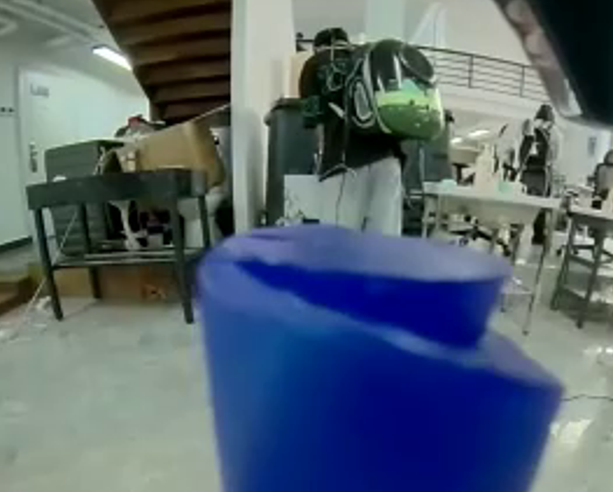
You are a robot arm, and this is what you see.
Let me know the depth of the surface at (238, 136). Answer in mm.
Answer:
Close to 2402 millimeters.
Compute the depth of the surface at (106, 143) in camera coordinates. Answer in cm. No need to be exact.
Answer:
Somewhere near 246 centimeters.
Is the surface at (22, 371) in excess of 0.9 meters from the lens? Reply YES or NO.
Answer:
YES
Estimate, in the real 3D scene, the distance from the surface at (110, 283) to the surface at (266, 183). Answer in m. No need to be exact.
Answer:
I get 1.33 meters.
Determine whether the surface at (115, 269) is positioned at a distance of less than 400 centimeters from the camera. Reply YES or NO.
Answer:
YES
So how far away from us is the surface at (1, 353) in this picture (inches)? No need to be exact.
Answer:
It's about 61 inches away.
